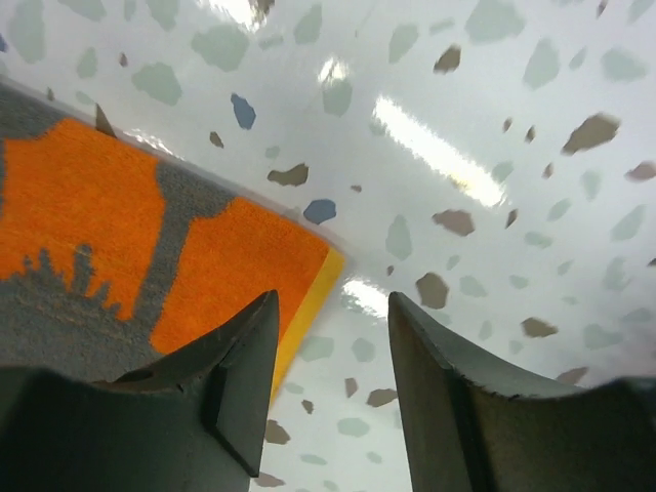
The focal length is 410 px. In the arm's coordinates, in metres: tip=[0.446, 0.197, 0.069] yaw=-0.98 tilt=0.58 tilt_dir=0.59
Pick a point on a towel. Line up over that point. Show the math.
Towel: pixel (130, 255)
Spot straight below the gripper: (333, 258)
Gap right in the image ≈ -0.100 m
Gap up in the image ≈ 0.002 m
Image right, in the arm's axes = (cos(yaw), sin(yaw)) = (cos(-0.98), sin(-0.98)) = (0.557, -0.830)
Image up, in the arm's axes = (-sin(yaw), cos(yaw)) = (0.830, 0.557)
Move = gap right * image right + gap up * image up = -0.100 * (0.557, -0.830) + 0.002 * (0.830, 0.557) = (-0.054, 0.084) m
Target = tip + move = (0.446, 0.197) + (-0.054, 0.084) = (0.392, 0.281) m
Distance to move = sqrt((-0.054)^2 + 0.084^2) = 0.100 m
Lined up to begin with (within 0.02 m)? 0.100 >= 0.02, so no
